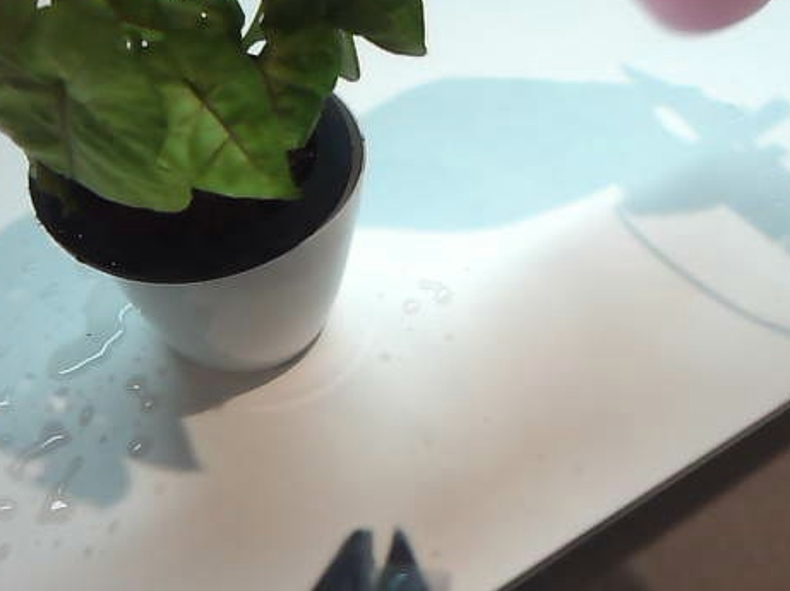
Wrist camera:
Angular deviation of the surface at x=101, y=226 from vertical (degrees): 74
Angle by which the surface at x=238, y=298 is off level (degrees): 79
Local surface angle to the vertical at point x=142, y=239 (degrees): 77
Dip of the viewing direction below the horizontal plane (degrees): 56
